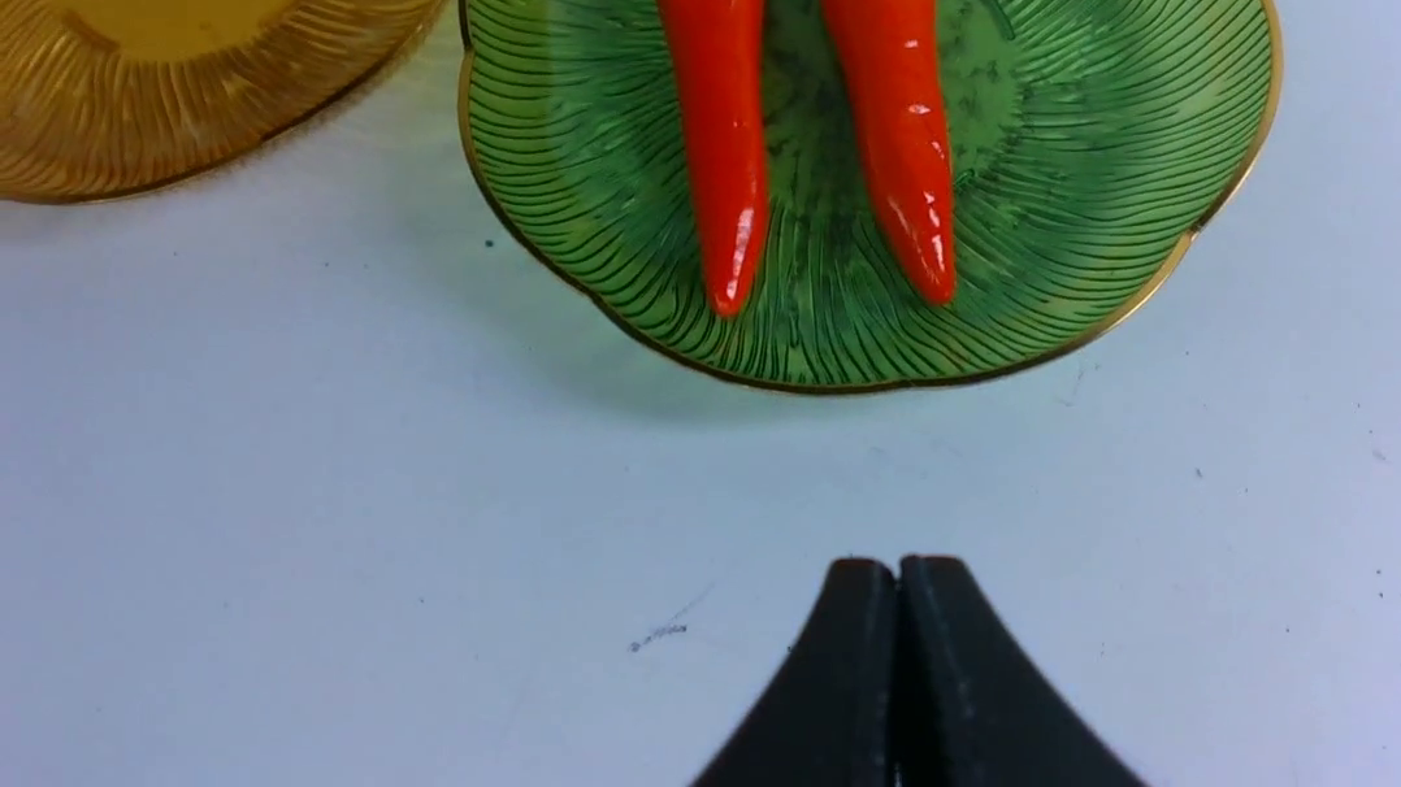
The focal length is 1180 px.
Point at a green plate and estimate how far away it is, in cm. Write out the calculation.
Location: (1106, 112)
Edge pixels: (460, 122), (1270, 122)
Size in pixels = 1270 - 460 = 810 px
True size ≈ 23.9 cm
Depth = focal length * true size / size in pixels = 1180 * 23.9 / 810 = 34.8 cm
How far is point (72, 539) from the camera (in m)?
0.359
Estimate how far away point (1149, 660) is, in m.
0.337
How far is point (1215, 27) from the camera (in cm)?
37.0
